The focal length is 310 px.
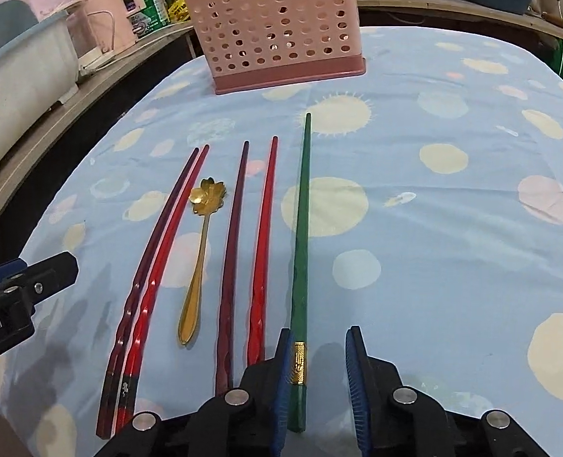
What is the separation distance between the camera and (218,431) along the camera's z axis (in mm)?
61

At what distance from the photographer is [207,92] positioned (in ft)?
1.247

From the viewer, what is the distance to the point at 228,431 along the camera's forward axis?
6.2 centimetres

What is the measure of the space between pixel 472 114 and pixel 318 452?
0.275 metres

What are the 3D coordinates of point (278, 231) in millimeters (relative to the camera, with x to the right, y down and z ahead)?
(-2, 2, 184)

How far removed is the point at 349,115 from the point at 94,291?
25.1 cm

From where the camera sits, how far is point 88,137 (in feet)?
2.071

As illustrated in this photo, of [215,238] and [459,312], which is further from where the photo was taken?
[215,238]

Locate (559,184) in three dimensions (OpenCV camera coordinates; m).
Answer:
(0.195, -0.039, 0.151)

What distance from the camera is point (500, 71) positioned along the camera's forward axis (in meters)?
0.280

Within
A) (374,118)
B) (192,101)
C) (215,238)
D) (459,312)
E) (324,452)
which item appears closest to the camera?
(324,452)

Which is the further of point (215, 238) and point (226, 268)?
point (215, 238)

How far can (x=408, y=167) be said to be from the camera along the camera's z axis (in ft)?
0.633

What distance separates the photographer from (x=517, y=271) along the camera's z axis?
126 mm

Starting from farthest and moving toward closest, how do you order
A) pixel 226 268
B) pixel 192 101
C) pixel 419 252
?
pixel 192 101, pixel 226 268, pixel 419 252

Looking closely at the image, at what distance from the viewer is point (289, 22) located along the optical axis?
278 mm

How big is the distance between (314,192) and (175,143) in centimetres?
18.0

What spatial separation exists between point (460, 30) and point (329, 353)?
93.3cm

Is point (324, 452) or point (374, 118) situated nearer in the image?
point (324, 452)

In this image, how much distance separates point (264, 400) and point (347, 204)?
0.134 metres

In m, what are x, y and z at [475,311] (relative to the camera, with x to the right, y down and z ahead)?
(0.092, 0.038, 0.121)

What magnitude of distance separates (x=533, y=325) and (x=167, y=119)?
40.8cm

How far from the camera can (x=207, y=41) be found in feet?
1.029
